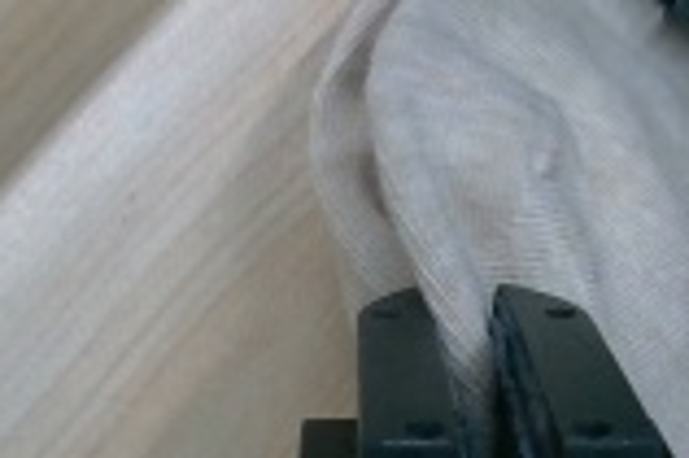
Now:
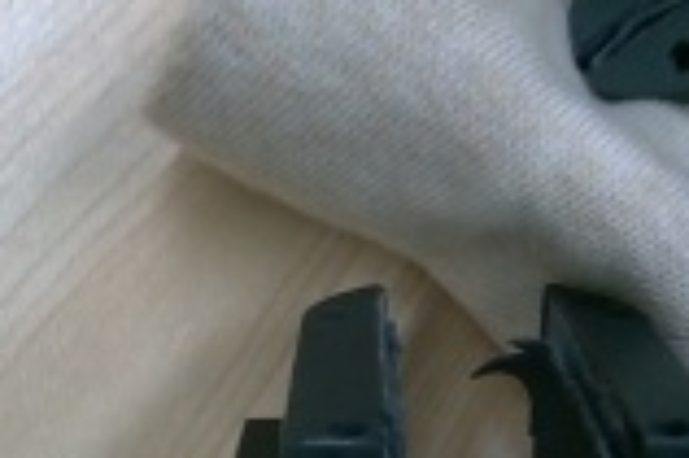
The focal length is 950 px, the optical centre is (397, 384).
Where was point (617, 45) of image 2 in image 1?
moved
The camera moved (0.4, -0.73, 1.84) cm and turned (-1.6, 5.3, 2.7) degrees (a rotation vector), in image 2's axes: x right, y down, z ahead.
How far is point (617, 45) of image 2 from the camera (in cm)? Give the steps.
Same point in image 1: it moved, so can't triangulate
Depth ≈ 9.3 cm
